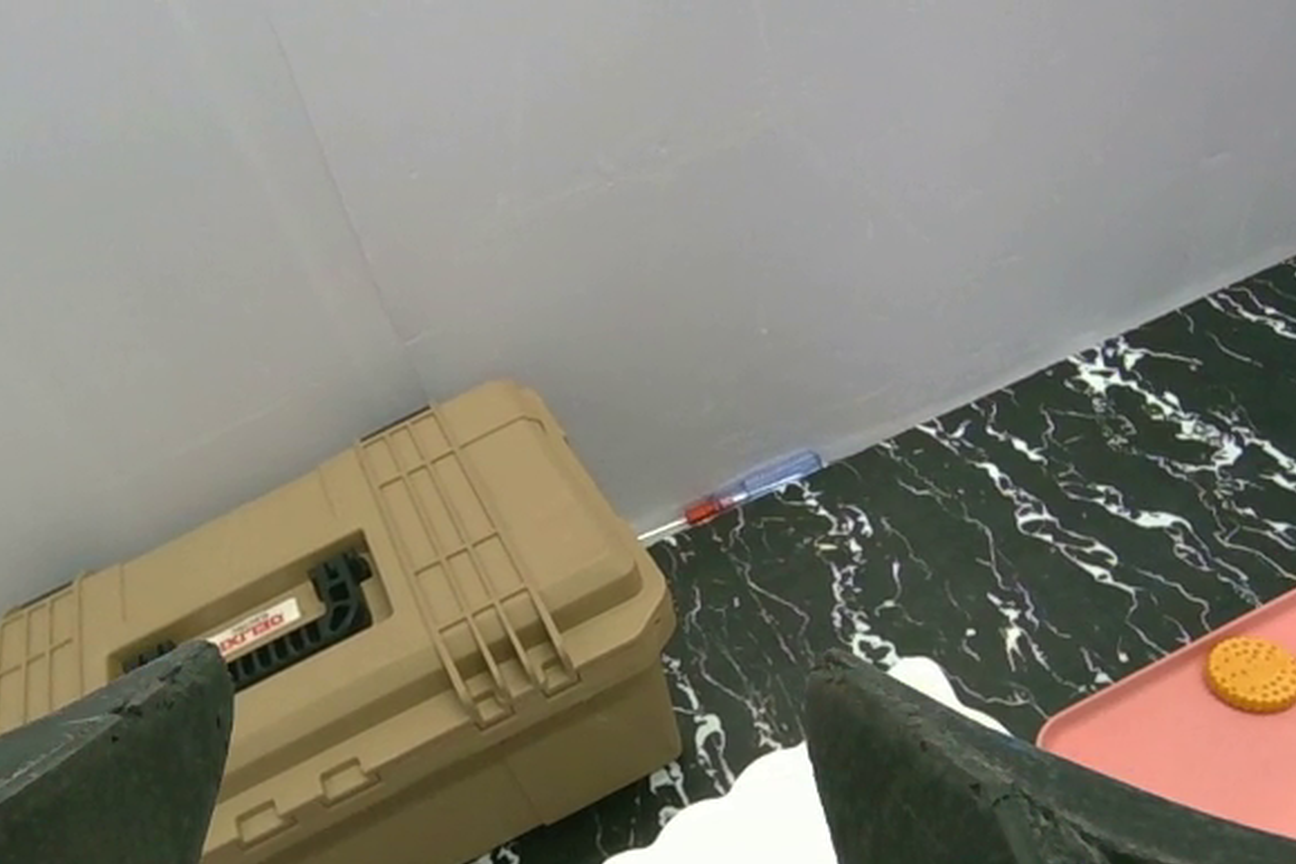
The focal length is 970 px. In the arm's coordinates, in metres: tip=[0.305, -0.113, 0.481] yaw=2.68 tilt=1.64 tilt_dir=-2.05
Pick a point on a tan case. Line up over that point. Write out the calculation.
Tan case: at (473, 710)
Going straight down, the gripper lands: below the picture
Offset right in the picture ≈ -0.108 m
Offset up in the picture ≈ 0.192 m
Picture right, in the arm's axes = (cos(yaw), sin(yaw)) = (cos(2.68), sin(2.68)) = (-0.895, 0.445)
Picture up, in the arm's axes = (-sin(yaw), cos(yaw)) = (-0.445, -0.895)
Move = offset right × picture right + offset up × picture up = -0.108 × (-0.895, 0.445) + 0.192 × (-0.445, -0.895) = (0.011, -0.220) m
Goal = tip + move = (0.305, -0.113) + (0.011, -0.220) = (0.316, -0.333) m
Distance to move = √(0.011² + (-0.220)²) = 0.220 m
Lined up already (within 0.02 m)? 0.220 ≥ 0.02, so no
